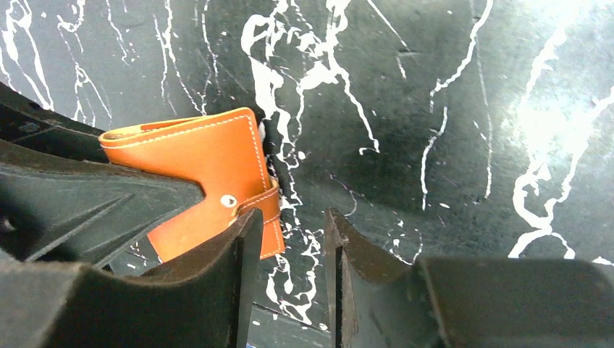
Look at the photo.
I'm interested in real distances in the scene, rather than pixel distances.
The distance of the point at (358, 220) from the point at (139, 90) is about 164 mm.
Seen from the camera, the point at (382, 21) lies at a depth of 132 mm.
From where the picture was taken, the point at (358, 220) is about 183 mm away.
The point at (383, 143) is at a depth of 156 mm.
